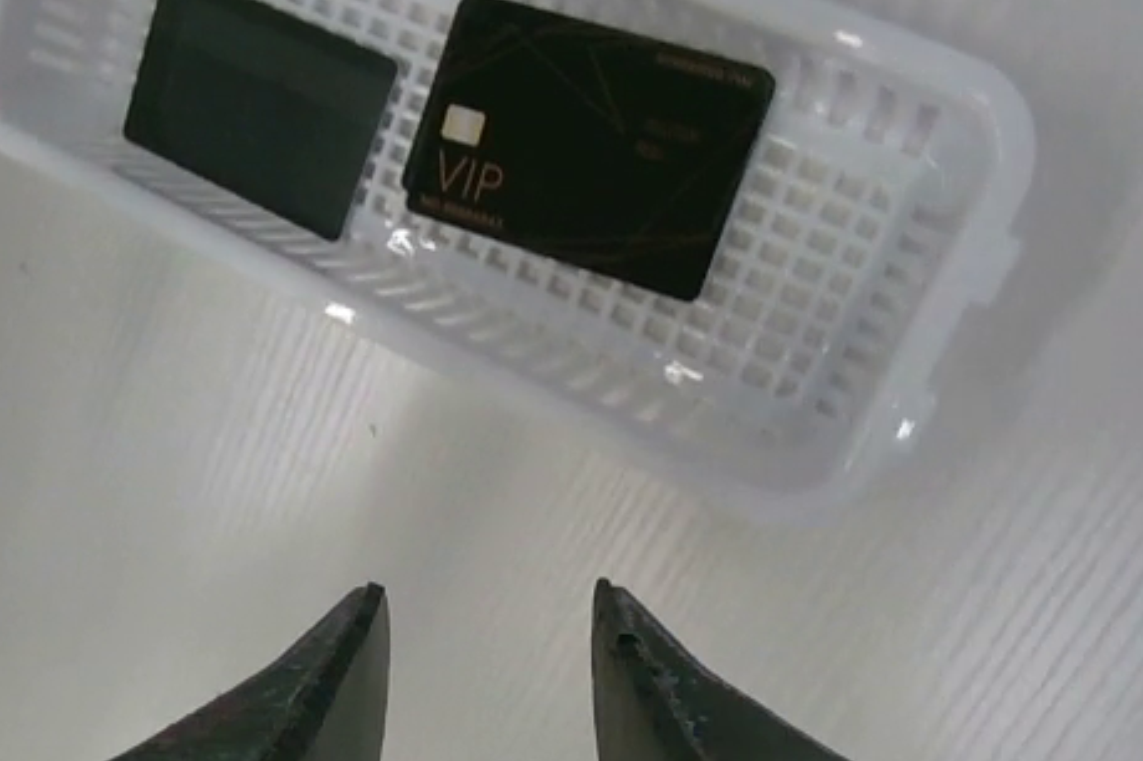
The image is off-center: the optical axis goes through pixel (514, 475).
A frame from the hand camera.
Measured from the camera, what are the coordinates of the black credit card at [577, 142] along x right, y up, z backward? Please use metres.
(0.016, 0.085, -0.249)
